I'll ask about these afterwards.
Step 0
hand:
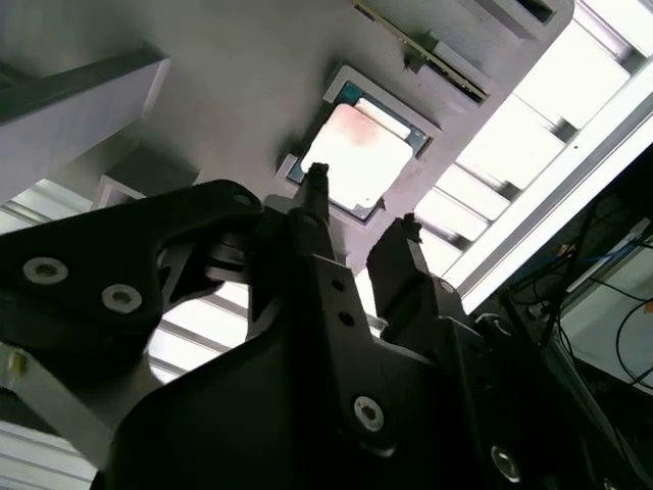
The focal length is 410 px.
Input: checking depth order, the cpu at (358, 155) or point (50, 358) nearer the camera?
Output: point (50, 358)
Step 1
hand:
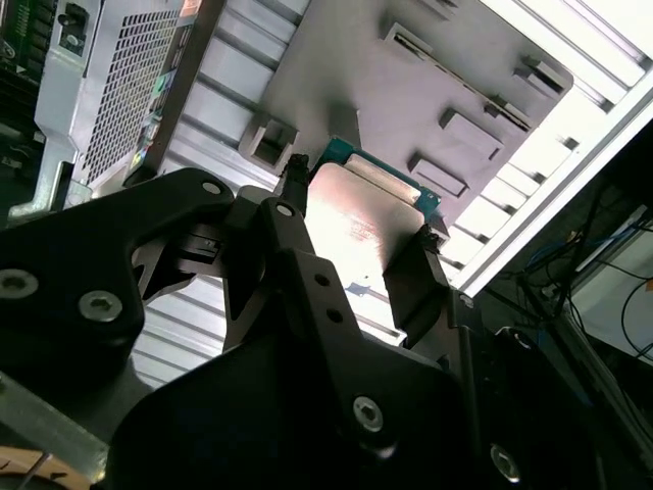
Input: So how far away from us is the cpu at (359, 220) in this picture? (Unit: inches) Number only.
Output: 5.8
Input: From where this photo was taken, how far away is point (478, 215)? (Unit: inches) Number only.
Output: 16.1
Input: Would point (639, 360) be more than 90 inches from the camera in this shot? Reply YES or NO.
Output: NO.
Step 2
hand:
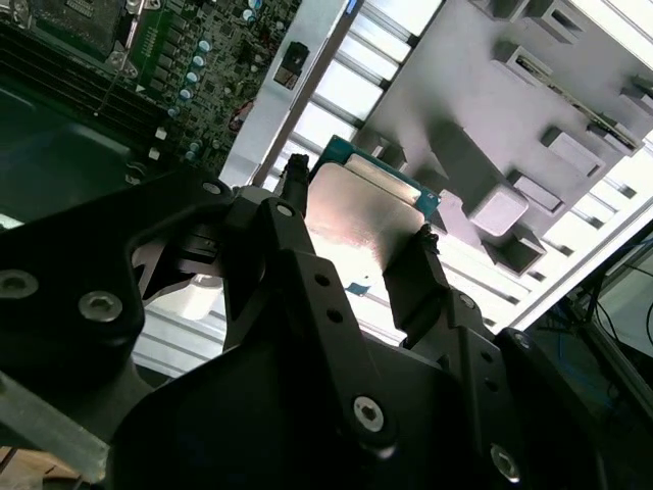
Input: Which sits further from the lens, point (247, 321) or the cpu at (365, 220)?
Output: cpu at (365, 220)
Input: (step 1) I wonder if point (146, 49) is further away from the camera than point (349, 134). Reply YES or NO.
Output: NO.
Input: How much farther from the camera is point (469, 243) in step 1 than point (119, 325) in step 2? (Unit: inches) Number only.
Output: 14.4
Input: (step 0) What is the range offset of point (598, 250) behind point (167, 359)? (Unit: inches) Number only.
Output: 31.7
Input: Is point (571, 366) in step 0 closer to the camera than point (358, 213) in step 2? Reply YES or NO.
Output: NO.
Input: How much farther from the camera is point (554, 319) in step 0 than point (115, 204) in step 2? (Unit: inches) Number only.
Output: 35.8
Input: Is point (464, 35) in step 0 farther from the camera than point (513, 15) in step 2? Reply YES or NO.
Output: NO.
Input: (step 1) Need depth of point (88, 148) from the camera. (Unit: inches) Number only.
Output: 9.0
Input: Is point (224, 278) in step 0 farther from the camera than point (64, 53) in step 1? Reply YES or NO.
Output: NO.
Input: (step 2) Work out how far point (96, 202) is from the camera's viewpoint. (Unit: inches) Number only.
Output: 3.3
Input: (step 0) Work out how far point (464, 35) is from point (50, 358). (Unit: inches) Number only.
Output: 7.5
